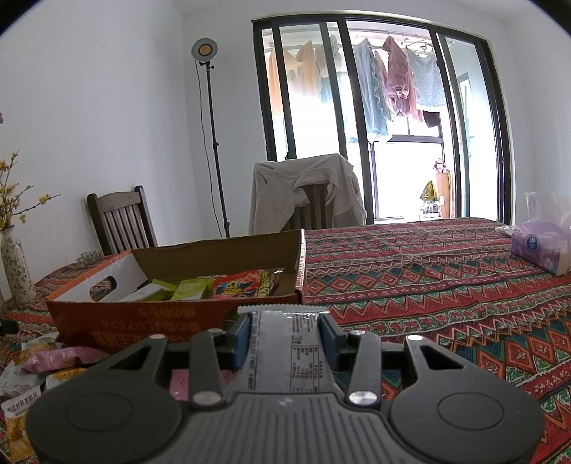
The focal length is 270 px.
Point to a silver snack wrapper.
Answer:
[287, 348]

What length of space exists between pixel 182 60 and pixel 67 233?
5.751 ft

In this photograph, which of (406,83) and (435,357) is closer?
(435,357)

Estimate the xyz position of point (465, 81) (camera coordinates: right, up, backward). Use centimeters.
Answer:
(187.6, 185.2, -182.8)

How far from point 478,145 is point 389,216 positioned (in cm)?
170.1

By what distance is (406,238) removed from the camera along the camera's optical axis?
542 millimetres

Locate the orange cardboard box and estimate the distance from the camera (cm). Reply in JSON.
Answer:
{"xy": [178, 321], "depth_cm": 21.2}

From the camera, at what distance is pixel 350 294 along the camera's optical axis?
0.34 meters

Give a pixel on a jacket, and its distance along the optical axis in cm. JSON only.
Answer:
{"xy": [276, 192], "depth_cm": 121.7}

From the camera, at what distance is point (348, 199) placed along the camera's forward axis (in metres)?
1.15

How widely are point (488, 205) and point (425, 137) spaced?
1.63 m

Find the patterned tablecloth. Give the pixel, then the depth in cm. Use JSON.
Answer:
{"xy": [428, 286], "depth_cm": 32.3}

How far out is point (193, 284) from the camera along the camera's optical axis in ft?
1.22

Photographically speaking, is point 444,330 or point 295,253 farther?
point 295,253

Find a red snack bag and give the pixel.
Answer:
(246,284)

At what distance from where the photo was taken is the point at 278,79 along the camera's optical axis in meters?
1.78

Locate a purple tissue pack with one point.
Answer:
[539, 246]

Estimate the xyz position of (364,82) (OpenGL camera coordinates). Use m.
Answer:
(0.749, 1.692, -2.071)

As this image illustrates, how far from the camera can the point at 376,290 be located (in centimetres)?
33.4

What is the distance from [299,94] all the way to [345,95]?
392 millimetres

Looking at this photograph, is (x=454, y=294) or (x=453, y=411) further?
(x=454, y=294)

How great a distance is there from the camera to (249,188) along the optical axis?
6.372 ft

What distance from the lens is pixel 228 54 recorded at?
5.335ft
